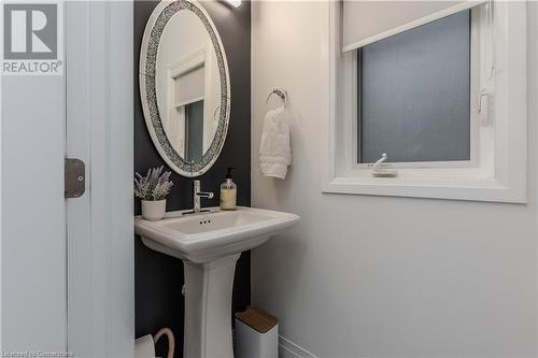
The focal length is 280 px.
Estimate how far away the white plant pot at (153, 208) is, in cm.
119.6
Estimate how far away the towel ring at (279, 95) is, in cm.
153.3
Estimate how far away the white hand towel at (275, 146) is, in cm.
145.9
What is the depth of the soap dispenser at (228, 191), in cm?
151.0
